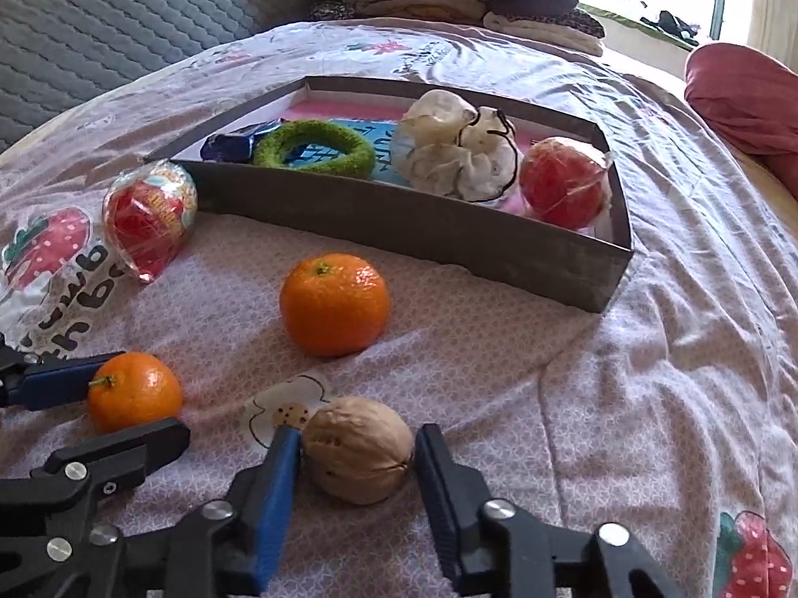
Which is smaller in the real world: the walnut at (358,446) or the red snack bag at (149,205)?

walnut

Horizontal direction for moving the shallow grey box at (545,260) to the red snack bag at (149,205)? (left/right)

left

Look at the shallow grey box at (545,260). Is the walnut farther from the camera than that, or closer?

closer

To bring the red snack bag at (149,205) to the walnut, should the robot move it toward the left or the right side of the image?

right

